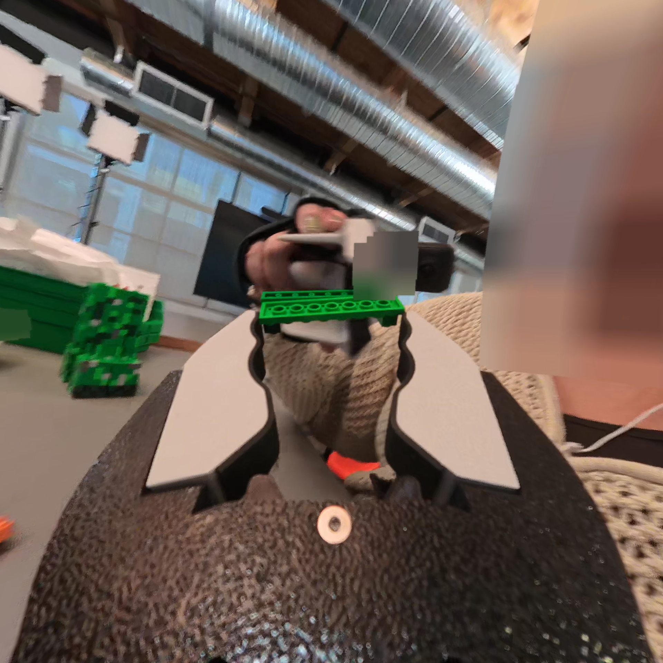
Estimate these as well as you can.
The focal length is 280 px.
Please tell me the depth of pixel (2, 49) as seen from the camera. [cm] Approx. 126.3 cm
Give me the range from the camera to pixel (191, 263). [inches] Approx. 150.6 in
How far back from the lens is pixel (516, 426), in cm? Approx. 7.2 cm
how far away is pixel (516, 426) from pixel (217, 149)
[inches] Approx. 179.7 in
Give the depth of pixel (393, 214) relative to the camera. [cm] Approx. 412.6 cm
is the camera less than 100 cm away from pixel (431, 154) No
